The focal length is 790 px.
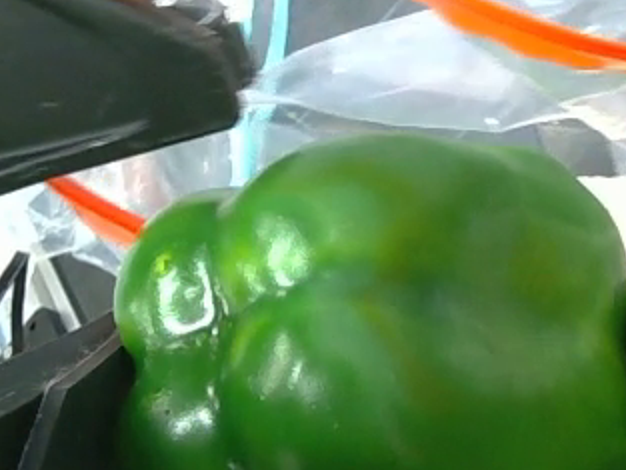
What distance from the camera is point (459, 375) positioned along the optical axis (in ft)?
0.30

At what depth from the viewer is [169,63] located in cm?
10.5

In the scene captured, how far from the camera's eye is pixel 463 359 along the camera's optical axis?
0.300 ft

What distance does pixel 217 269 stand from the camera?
99mm

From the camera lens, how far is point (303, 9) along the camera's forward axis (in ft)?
1.65

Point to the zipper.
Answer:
(479, 15)

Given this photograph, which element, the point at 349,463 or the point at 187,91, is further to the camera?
the point at 187,91

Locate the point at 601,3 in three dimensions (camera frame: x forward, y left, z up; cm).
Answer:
(35.8, -13.8, 11.2)

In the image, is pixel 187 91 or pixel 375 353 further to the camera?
pixel 187 91

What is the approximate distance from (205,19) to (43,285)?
1.593 feet

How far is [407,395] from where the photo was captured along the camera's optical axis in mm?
86

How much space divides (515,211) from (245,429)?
46 mm

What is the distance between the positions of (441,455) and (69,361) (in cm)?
4.9

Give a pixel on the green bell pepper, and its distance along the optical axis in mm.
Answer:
(389, 369), 86 mm

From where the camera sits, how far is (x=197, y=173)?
0.46 meters

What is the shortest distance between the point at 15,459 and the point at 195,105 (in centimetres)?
4.9

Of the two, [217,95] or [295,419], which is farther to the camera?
[217,95]

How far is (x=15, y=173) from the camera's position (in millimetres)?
112

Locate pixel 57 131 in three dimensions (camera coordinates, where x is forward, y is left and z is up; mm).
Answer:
(110, 34, 14)
